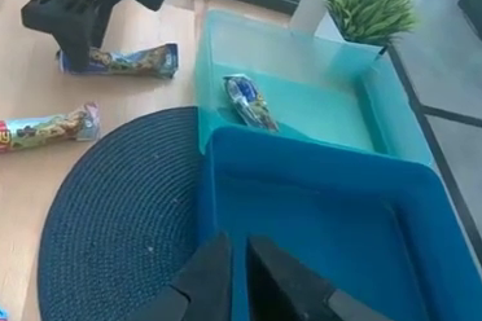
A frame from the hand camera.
What is the depth gap between the gripper fingertips and the red bar, along the approach direction only, in meters?
Answer: About 0.280 m, forward only.
What lateral offset separates the red bar from the gripper's fingertips, in meters?
Answer: Roughly 0.165 m left.
